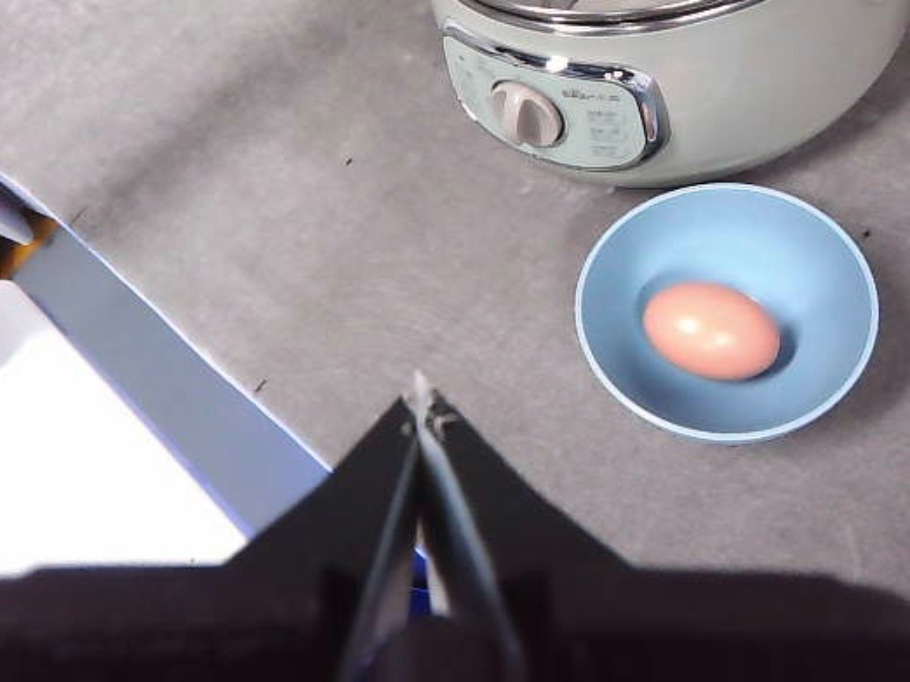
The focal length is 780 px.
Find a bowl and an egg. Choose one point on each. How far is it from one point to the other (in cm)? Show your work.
Bowl: pixel (754, 239), depth: about 37.1 cm
Egg: pixel (705, 326), depth: about 35.0 cm
Gap in the image plane: about 5.0 cm
Depth gap = 37.1 - 35.0 = 2.1 cm
Straight-line distance = sqrt(gap in the image plane^2 + depth gap^2) = sqrt(5.0^2 + 2.1^2) = 5.4 cm
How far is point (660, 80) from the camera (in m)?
0.330
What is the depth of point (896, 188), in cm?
39.0
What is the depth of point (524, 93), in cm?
35.7
